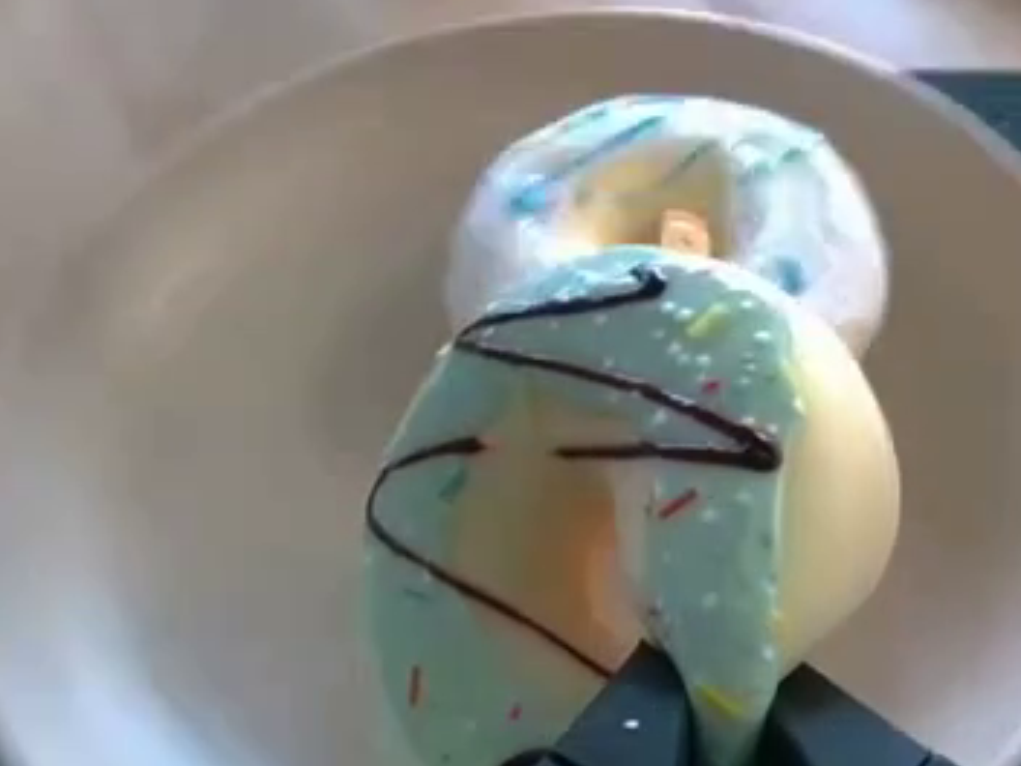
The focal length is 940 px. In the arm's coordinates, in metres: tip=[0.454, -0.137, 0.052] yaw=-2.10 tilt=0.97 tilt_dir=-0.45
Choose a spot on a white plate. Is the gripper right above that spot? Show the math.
White plate: pixel (192, 393)
Going straight down, the gripper lands at: (724, 671)
Offset right in the picture ≈ -0.105 m
Offset up in the picture ≈ 0.083 m
Picture right, in the arm's axes = (cos(yaw), sin(yaw)) = (cos(-2.10), sin(-2.10)) = (-0.505, -0.863)
Picture up, in the arm's axes = (-sin(yaw), cos(yaw)) = (0.863, -0.505)
Move = offset right * picture right + offset up * picture up = -0.105 * (-0.505, -0.863) + 0.083 * (0.863, -0.505) = (0.125, 0.049) m
Goal = tip + move = (0.454, -0.137) + (0.125, 0.049) = (0.579, -0.088) m
Length of the move = sqrt(0.125^2 + 0.049^2) = 0.134 m
Lined up (within 0.02 m)? 0.134 >= 0.02, so no
